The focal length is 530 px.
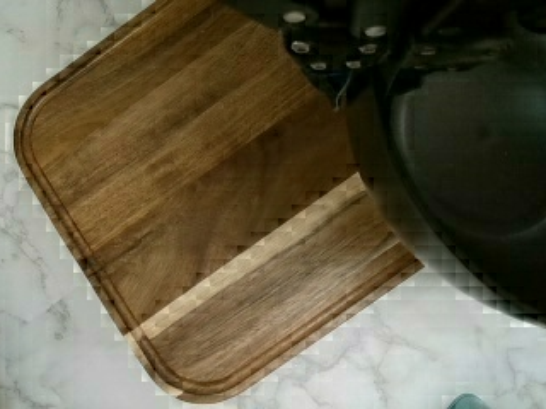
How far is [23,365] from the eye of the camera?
1.420 feet

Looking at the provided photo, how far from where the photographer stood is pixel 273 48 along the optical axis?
44.2 cm

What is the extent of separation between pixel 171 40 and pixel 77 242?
0.19 metres

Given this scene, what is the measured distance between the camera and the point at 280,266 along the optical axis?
422mm

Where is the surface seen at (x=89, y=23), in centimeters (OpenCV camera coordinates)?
(-16.2, -16.0, 45.8)

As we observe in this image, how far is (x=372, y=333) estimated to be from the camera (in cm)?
42.3

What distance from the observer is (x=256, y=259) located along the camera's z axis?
0.42 metres

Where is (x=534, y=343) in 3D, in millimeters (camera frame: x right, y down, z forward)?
(201, 107, 415)

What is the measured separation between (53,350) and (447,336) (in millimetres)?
319

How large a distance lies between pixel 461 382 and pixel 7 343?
368mm

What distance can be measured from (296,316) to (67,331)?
19.0cm

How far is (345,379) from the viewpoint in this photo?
1.379 feet

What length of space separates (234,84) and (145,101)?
7.7 centimetres

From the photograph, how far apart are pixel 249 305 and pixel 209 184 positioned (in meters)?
0.10

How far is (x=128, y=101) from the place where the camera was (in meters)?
0.45

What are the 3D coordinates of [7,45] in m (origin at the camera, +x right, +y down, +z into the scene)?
(-0.237, -0.143, 0.462)

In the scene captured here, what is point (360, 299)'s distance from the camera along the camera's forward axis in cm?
41.7

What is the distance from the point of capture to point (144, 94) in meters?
0.45
